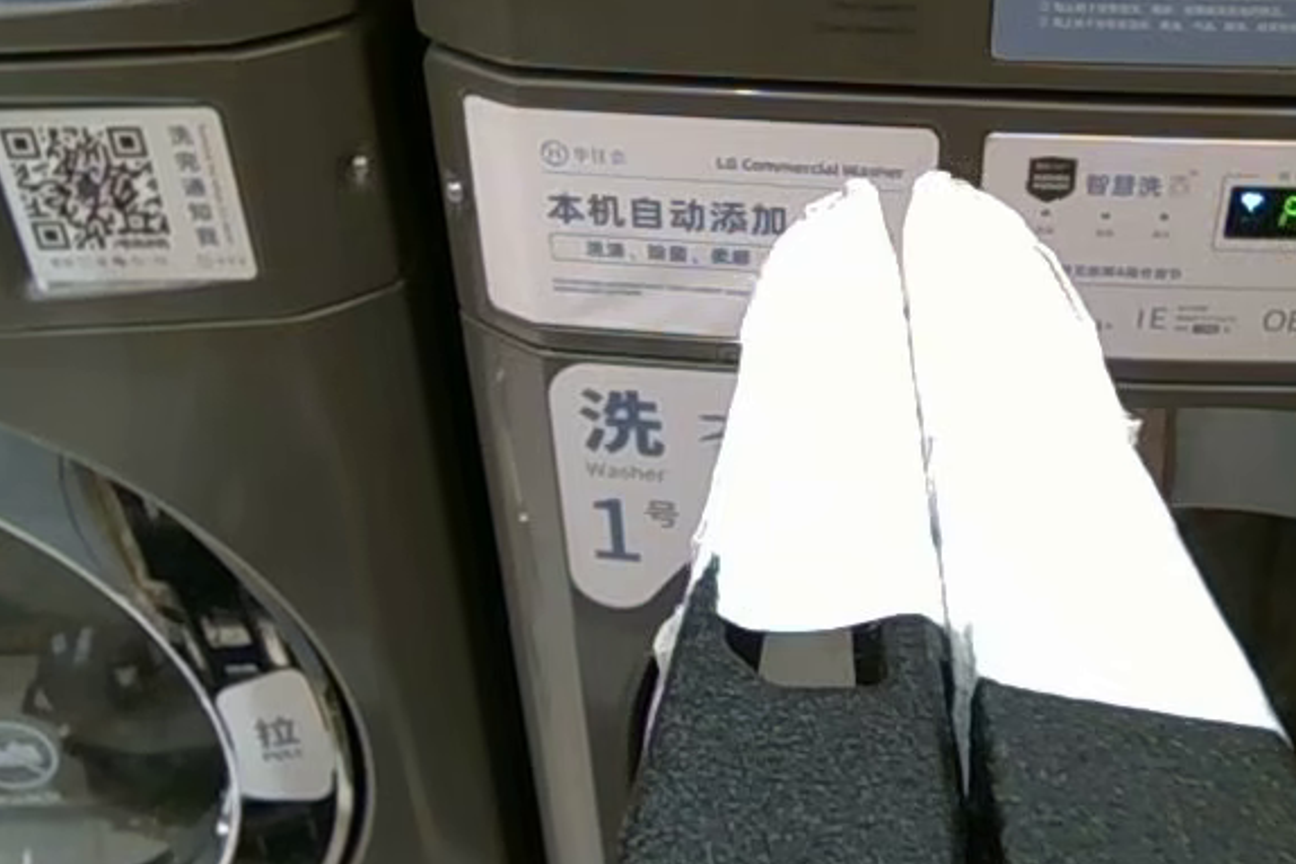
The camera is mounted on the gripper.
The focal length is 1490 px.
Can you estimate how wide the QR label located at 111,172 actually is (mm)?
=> In reality, the QR label located at 111,172 is 95 millimetres wide.
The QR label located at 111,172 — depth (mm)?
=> From the lens, the QR label located at 111,172 is about 624 millimetres away.
